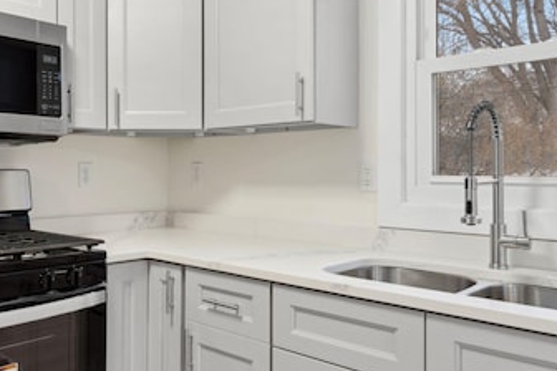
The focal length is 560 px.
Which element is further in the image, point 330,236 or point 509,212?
point 330,236

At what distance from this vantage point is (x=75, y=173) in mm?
2534

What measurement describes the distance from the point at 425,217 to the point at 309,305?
2.25 ft

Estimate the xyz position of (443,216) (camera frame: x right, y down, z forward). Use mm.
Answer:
(565, 106, 2076)

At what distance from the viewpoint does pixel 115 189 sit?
273 centimetres

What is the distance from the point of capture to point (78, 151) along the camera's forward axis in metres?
2.55

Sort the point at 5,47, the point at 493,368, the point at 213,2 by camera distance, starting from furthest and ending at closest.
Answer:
the point at 213,2
the point at 5,47
the point at 493,368

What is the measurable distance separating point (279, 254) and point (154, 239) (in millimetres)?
665

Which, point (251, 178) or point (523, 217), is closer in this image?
point (523, 217)

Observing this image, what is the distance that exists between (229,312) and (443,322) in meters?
0.69

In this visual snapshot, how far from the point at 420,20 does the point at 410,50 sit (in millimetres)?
115

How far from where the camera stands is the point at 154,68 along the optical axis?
236cm

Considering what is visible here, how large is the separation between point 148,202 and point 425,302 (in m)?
1.82

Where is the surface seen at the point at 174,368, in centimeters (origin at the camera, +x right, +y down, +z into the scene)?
(-38, 66, 200)

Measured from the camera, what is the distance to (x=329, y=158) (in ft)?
7.85

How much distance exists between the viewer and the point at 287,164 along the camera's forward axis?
252 cm

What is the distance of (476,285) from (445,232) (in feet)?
1.23

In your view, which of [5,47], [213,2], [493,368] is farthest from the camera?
[213,2]

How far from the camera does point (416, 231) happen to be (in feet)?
7.03

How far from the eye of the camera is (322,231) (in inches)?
93.5

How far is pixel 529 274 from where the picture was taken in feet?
5.97

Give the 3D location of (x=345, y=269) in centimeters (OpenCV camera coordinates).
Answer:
(21, 28, 193)

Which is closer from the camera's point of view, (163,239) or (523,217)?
(523,217)
